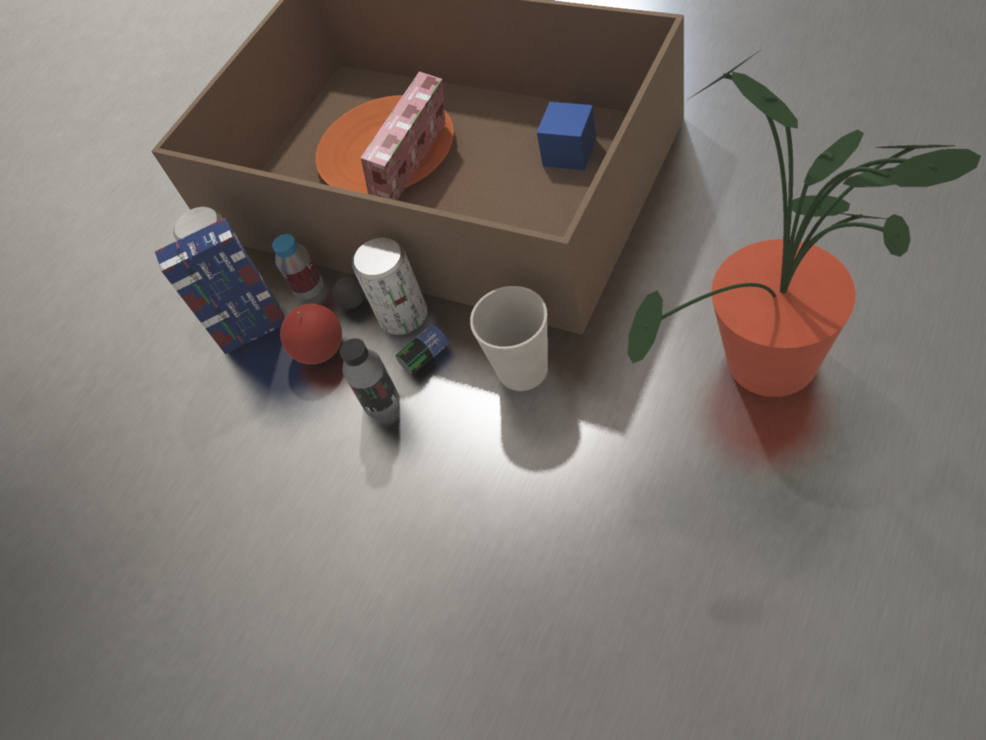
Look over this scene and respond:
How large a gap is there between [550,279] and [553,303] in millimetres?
46

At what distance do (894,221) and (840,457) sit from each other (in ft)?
0.944

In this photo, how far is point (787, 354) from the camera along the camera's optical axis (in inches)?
34.96

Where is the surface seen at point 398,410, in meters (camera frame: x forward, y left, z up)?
(1.073, 0.115, -0.050)

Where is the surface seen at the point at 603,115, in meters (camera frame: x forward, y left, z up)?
(1.291, -0.163, 0.375)

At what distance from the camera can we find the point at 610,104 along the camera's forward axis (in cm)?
128.8

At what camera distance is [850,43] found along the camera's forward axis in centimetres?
128.5

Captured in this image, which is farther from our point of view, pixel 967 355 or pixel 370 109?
pixel 370 109

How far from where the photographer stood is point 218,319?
1.122m

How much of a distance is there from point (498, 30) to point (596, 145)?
8.65 inches

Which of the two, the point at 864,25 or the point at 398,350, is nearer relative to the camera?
the point at 398,350

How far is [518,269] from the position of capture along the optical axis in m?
1.026

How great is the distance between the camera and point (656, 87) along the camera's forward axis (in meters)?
1.094

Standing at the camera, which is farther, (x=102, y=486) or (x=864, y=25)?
(x=864, y=25)

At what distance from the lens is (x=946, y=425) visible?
935 mm

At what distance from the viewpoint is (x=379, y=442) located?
105.2cm

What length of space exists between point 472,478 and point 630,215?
0.409 meters
